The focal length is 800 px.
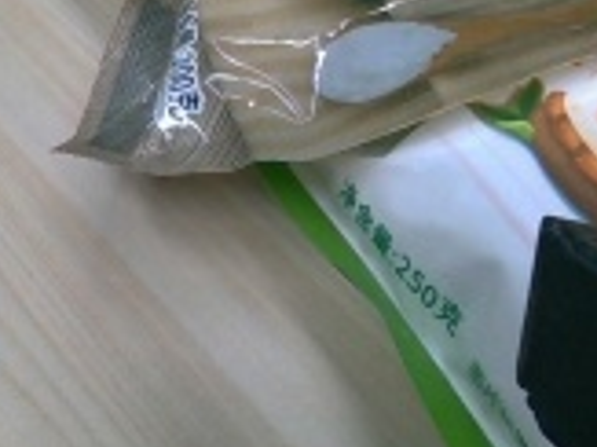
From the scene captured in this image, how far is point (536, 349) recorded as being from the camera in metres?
0.099

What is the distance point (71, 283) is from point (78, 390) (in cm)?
2.5

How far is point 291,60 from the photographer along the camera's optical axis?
0.532 feet

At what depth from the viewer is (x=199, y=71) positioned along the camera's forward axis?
0.164 meters

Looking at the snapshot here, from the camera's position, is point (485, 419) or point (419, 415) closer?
point (485, 419)

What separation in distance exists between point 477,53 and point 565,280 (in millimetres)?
67

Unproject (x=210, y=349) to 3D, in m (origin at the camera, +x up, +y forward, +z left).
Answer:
(-0.026, 0.164, 0.018)

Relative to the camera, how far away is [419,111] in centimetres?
14.7

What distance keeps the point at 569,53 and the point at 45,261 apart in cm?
11.3

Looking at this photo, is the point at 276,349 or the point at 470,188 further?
the point at 276,349

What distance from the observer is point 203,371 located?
0.161 meters

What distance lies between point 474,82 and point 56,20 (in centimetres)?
12.2

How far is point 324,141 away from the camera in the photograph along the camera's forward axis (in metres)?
0.151

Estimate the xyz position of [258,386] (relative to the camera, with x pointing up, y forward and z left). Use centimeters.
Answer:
(-3.2, 16.0, 0.9)

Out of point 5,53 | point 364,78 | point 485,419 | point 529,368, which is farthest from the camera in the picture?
point 5,53

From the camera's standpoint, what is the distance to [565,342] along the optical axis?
0.306 feet

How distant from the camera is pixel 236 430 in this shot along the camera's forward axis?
0.155 meters

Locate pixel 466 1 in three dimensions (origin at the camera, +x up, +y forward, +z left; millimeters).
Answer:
(43, 161, -32)

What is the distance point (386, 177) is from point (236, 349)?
4.7 cm

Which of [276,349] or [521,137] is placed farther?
[276,349]

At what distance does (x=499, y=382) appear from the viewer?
0.429ft

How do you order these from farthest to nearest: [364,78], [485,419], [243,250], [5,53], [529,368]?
1. [5,53]
2. [243,250]
3. [364,78]
4. [485,419]
5. [529,368]

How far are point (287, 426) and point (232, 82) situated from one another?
69 mm
